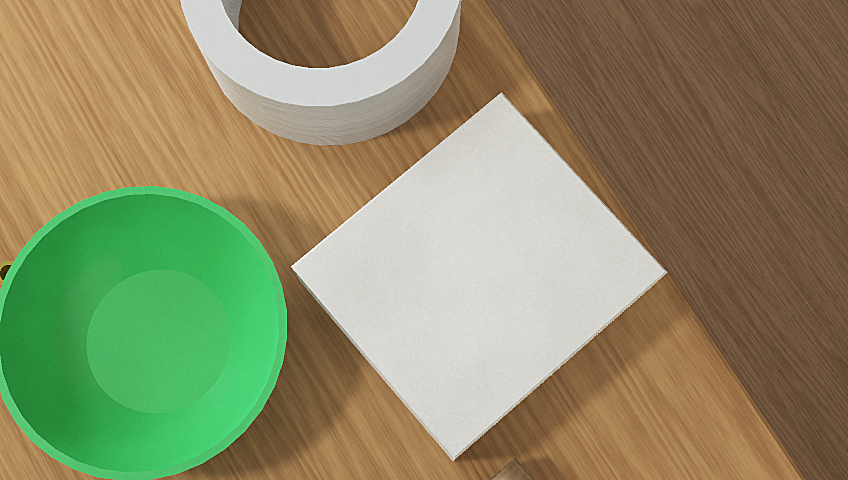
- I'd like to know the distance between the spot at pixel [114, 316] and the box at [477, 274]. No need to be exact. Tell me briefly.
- Roughly 14 cm.
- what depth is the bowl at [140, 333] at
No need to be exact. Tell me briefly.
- The camera is 44 cm from the bowl at [140, 333].
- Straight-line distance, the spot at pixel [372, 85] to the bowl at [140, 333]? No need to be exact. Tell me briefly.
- Looks like 13 cm.
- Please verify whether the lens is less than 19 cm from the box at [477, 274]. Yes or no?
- no
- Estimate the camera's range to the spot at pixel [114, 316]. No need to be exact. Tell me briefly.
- Roughly 44 cm from the viewpoint.
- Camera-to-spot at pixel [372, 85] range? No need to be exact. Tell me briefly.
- Maybe 42 cm.
